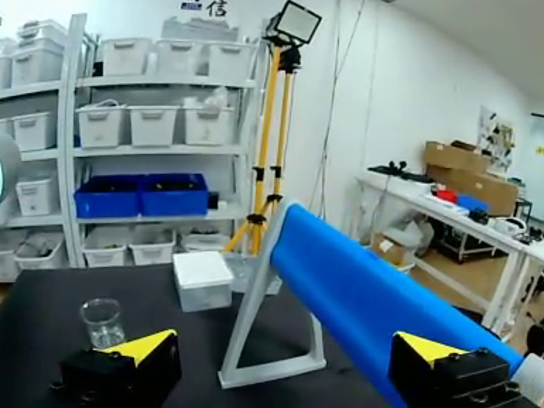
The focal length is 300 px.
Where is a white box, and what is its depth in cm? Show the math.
Position in the image: (204, 280)
Opposite edges: (175, 284), (234, 275)
Span in pixels = sqrt((234 - 175)^2 + (284 - 275)^2) = 60 px
Real span: about 11.3 cm
Distance from the camera = focal length * real span / span in pixels = 300 * 11.3 / 60 = 56.5 cm
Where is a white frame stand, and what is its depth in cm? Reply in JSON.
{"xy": [274, 332], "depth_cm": 51.3}
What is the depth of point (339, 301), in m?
0.214
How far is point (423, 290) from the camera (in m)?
0.164
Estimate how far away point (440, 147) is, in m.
2.718
